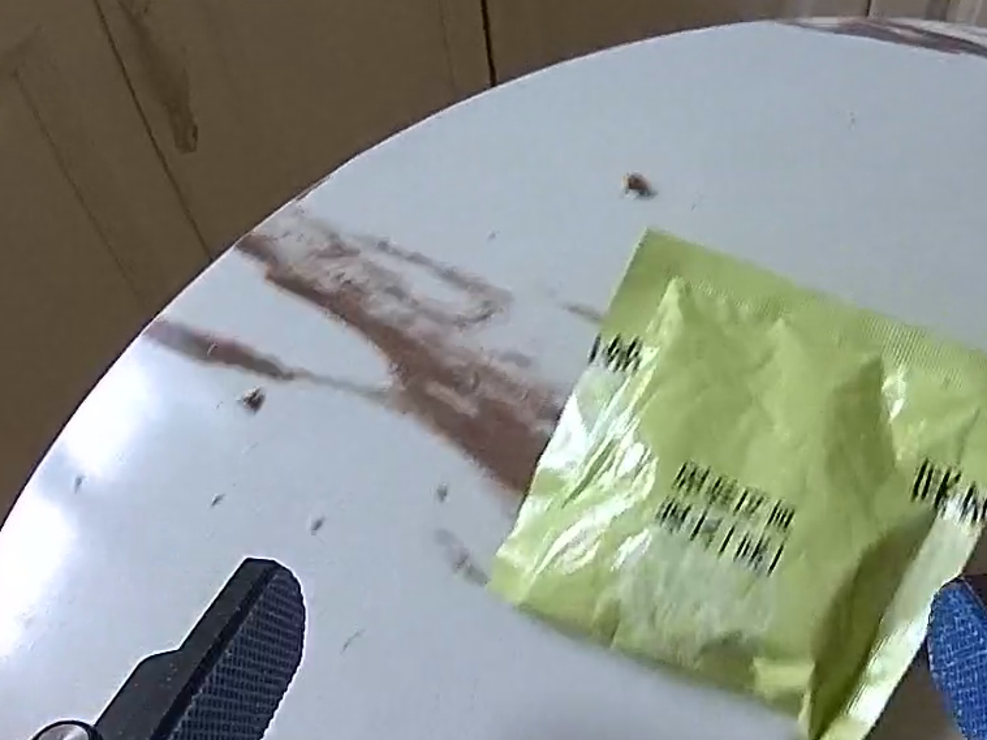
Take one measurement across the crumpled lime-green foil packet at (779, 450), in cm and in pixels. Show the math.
Real size ≈ 7.2 cm
Edge pixels: (679, 674), (847, 302)
Size in the image = √((847 − 679)² + (674 − 302)²) = 408 px
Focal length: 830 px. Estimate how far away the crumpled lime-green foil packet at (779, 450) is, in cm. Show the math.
Distance from the camera = focal length × real size ÷ size in the image = 830 × 7.2 ÷ 408 = 14.6 cm
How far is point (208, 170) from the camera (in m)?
0.60
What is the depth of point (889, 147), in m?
0.24
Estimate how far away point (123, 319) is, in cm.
56.9
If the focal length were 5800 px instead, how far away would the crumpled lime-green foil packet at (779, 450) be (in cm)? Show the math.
Distance from the camera = focal length × real size ÷ size in the image = 5800 × 7.2 ÷ 408 = 102.4 cm
